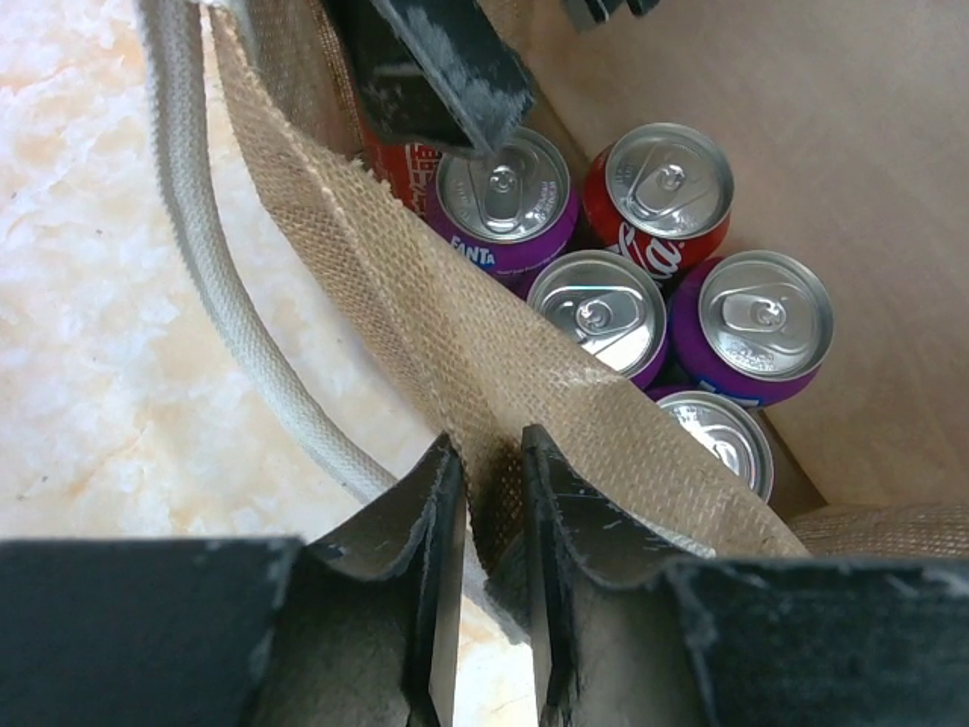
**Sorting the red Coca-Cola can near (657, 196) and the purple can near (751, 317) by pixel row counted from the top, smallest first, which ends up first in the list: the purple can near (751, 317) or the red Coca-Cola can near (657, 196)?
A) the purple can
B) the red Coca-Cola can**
B) the red Coca-Cola can

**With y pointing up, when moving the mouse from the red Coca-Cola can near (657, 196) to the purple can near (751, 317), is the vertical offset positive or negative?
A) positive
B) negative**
B) negative

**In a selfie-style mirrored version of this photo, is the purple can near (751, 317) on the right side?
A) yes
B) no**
B) no

